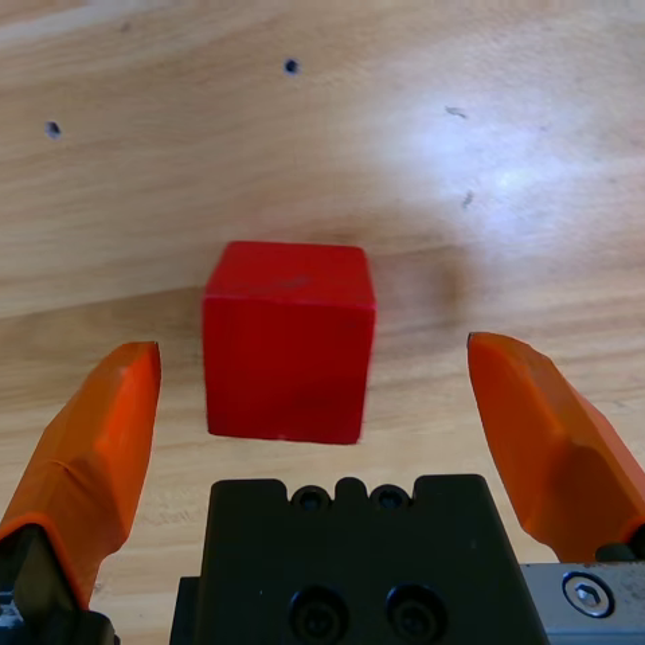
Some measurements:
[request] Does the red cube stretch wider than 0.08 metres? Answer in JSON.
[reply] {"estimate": false}
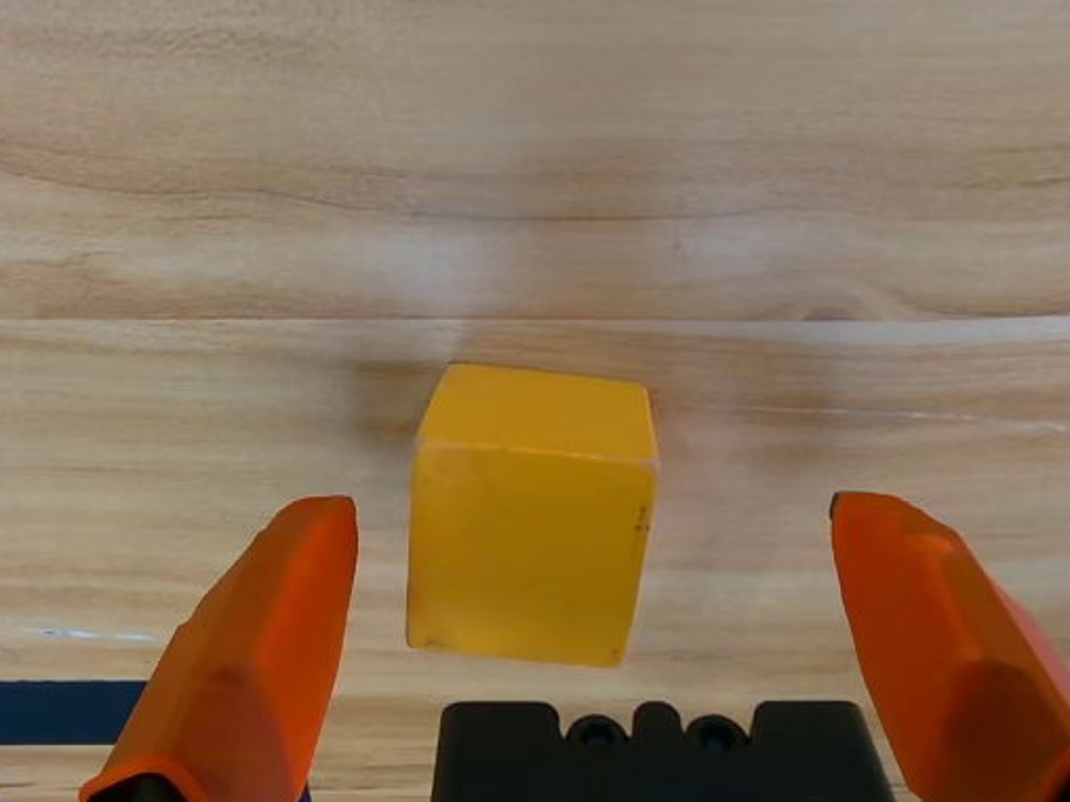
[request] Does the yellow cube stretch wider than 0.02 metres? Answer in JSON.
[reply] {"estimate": true}
